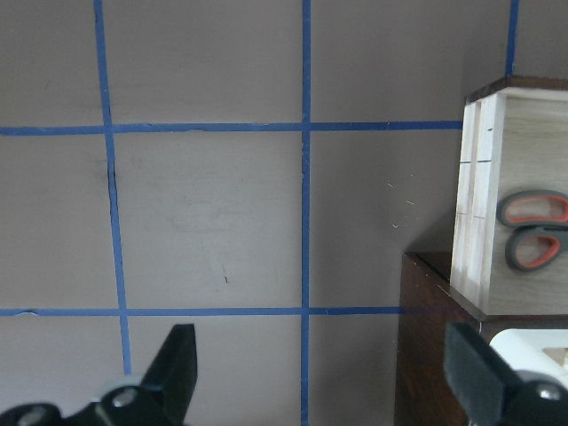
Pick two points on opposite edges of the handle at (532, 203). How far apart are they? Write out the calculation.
Physical span ≈ 3.6 cm
Edge pixels: (532, 191), (532, 225)
Apparent span = 225 - 191 = 34 px
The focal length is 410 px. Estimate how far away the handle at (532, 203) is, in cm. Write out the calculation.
Distance from the camera = focal length × physical span / apparent span = 410 × 3.6 / 34 = 43.4 cm
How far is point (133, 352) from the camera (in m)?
0.546
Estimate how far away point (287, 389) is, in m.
0.553
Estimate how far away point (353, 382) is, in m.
0.552
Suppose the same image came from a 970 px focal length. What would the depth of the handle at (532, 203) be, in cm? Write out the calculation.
Distance from the camera = focal length × physical span / apparent span = 970 × 3.6 / 34 = 102.7 cm
